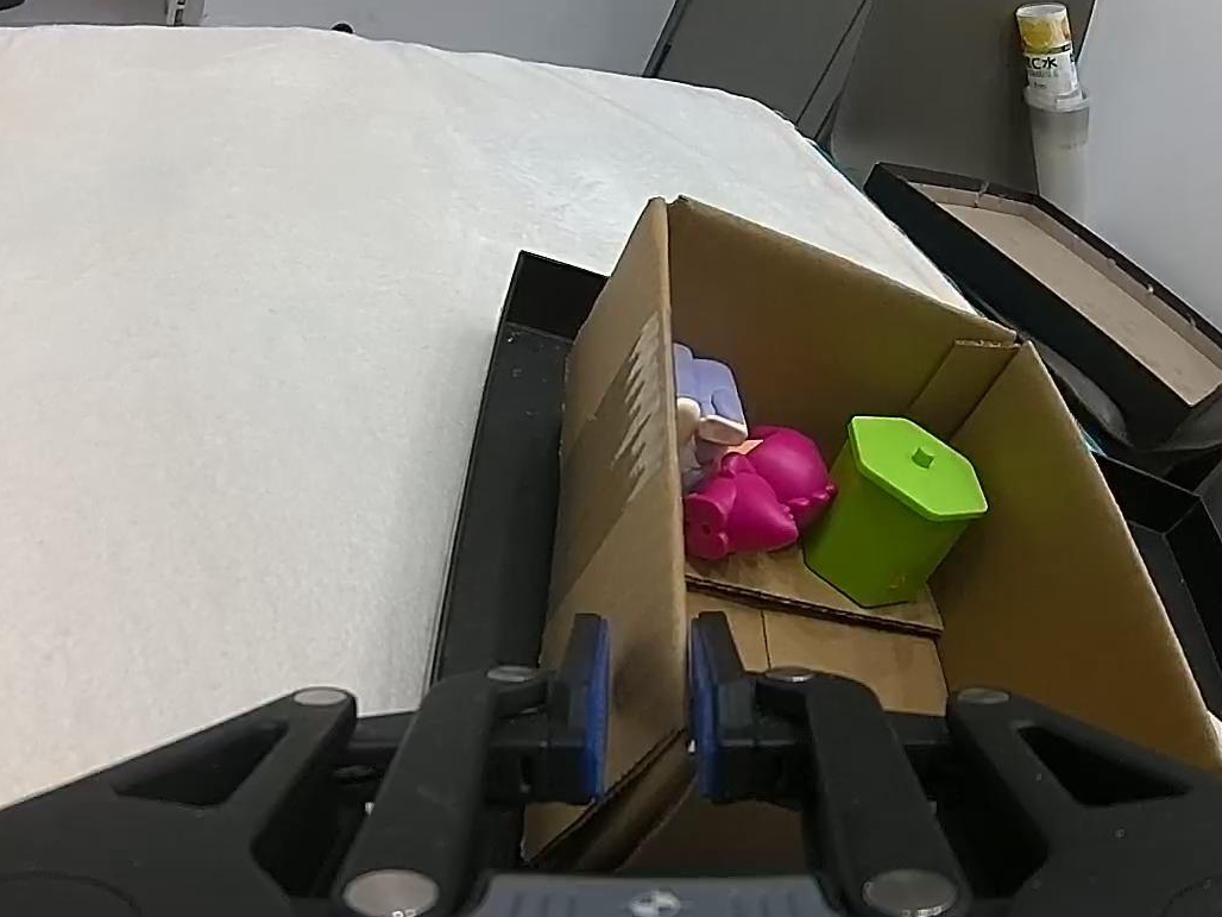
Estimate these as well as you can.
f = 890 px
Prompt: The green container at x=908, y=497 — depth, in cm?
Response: 28.3 cm

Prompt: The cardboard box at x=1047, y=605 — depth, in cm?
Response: 26.5 cm

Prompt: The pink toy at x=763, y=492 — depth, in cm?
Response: 28.7 cm

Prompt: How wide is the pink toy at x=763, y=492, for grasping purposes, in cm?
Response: 3.6 cm

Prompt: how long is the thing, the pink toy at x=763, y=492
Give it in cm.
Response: 5.5 cm

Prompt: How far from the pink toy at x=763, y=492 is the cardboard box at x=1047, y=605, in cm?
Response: 10.2 cm

